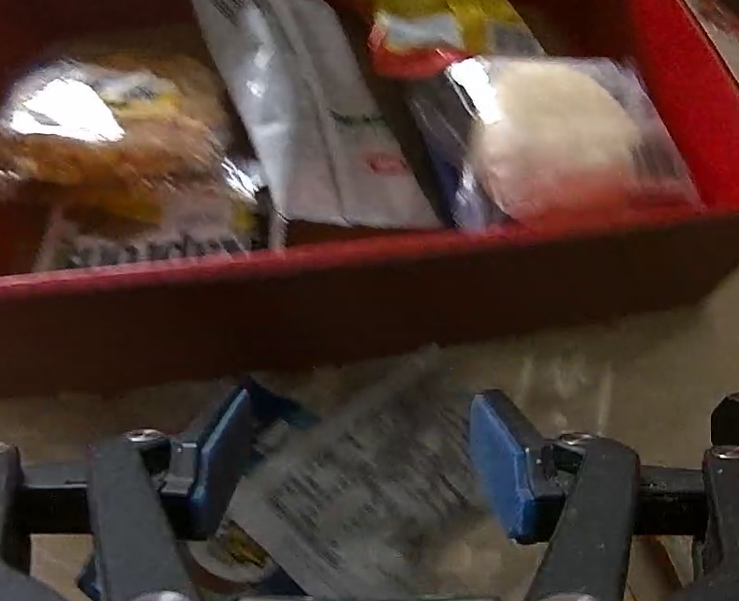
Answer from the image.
camera to pixel (x=395, y=112) distance pls
a. 13 centimetres
b. 26 centimetres
c. 38 centimetres
d. 19 centimetres
b
camera to pixel (x=70, y=163) distance pls
a. 60 centimetres
b. 34 centimetres
c. 11 centimetres
d. 20 centimetres
d
camera to pixel (x=17, y=57) distance pls
a. 40 centimetres
b. 16 centimetres
c. 25 centimetres
c
camera to pixel (x=473, y=493) distance pls
a. 41 centimetres
b. 21 centimetres
b
camera to pixel (x=339, y=17) distance pls
a. 29 centimetres
b. 101 centimetres
c. 54 centimetres
a
